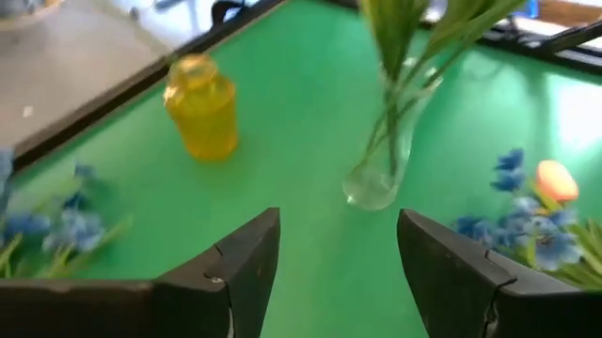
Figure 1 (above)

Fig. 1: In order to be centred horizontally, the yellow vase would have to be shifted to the right.
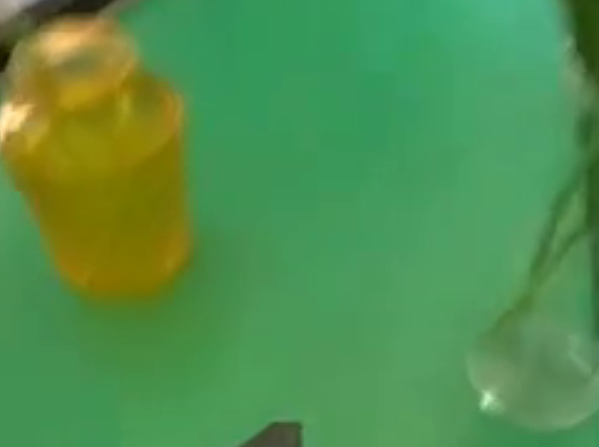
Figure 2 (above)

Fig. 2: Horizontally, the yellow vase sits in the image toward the left.
